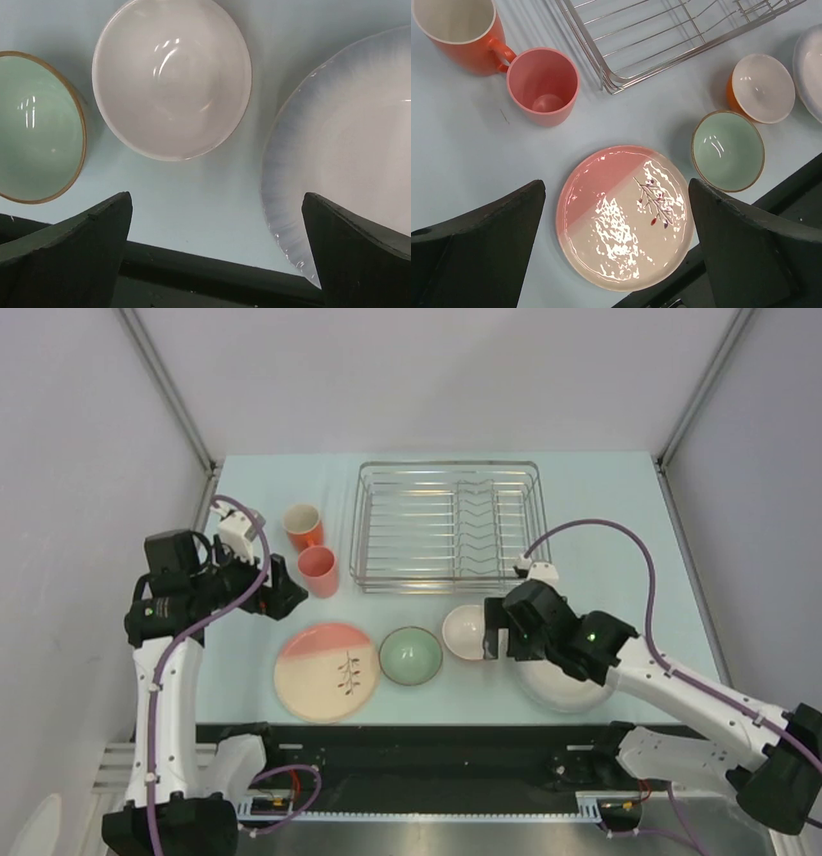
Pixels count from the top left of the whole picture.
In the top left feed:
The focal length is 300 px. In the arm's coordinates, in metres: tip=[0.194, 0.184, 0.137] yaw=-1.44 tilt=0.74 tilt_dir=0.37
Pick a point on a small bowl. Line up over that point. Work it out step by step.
Small bowl: at (171, 72)
Going straight down, the gripper lands at: (247, 162)
Offset right in the picture ≈ -0.065 m
Offset up in the picture ≈ 0.078 m
Picture right, in the arm's axes = (cos(yaw), sin(yaw)) = (cos(-1.44), sin(-1.44)) = (0.130, -0.991)
Picture up, in the arm's axes = (-sin(yaw), cos(yaw)) = (0.991, 0.130)
Move = offset right * picture right + offset up * picture up = -0.065 * (0.130, -0.991) + 0.078 * (0.991, 0.130) = (0.069, 0.075) m
Target = tip + move = (0.194, 0.184) + (0.069, 0.075) = (0.263, 0.259) m
Length of the move = sqrt(0.069^2 + 0.075^2) = 0.102 m
Already lined up (within 0.02 m)? 0.102 >= 0.02, so no
